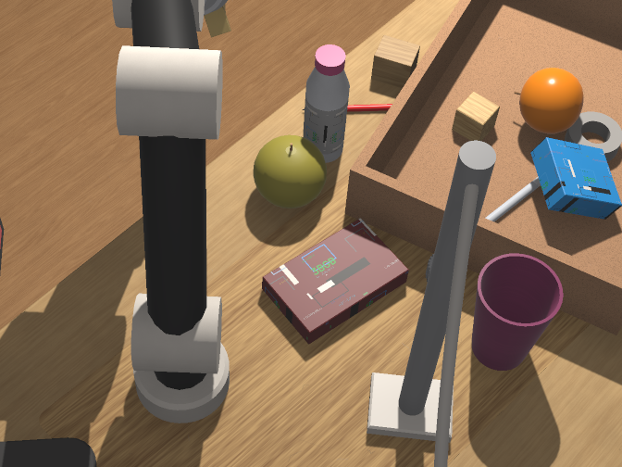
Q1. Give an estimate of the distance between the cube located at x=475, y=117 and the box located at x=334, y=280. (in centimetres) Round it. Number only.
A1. 25

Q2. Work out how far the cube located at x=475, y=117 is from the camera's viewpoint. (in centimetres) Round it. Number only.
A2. 121

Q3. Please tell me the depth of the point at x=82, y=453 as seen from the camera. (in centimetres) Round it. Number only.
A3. 100

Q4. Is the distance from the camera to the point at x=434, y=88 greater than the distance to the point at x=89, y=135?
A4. No.

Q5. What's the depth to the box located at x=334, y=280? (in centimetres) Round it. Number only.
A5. 110

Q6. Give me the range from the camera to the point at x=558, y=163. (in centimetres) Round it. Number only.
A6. 115

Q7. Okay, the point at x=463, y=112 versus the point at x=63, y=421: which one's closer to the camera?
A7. point at x=63, y=421

